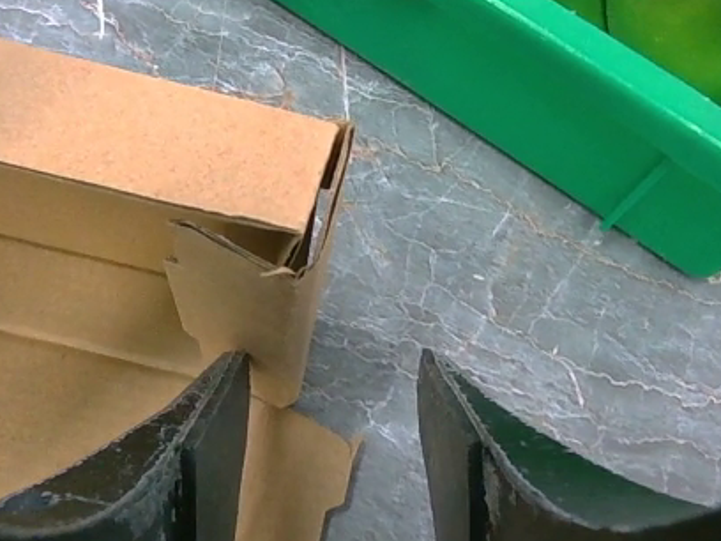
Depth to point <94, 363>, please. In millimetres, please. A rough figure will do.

172 mm, roughly.

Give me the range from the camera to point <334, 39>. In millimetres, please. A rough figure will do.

231 mm.

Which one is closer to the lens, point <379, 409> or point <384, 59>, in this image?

Point <379, 409>, I think.

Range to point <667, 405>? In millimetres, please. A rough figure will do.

Point <667, 405> sits about 194 mm away.

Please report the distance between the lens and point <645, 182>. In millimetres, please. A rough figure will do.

That's 178 mm.

